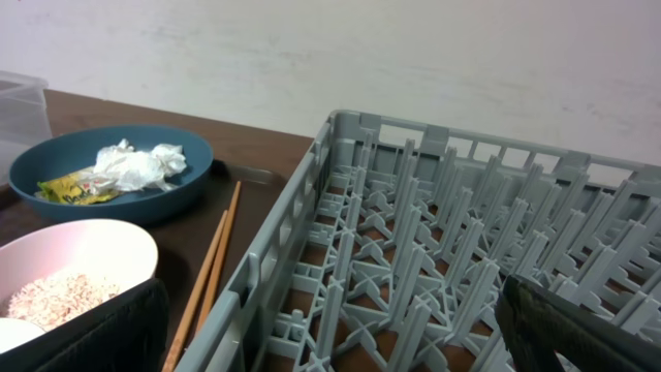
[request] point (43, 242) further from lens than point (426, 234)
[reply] no
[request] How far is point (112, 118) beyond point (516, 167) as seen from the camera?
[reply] 13.9 cm
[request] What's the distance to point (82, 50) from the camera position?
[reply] 62.9 cm
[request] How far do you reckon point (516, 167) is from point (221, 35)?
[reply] 51.1 cm
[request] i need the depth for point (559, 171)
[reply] 45.3 cm
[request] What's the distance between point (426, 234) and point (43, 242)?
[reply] 36.4 cm
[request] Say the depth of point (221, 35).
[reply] 57.1 cm
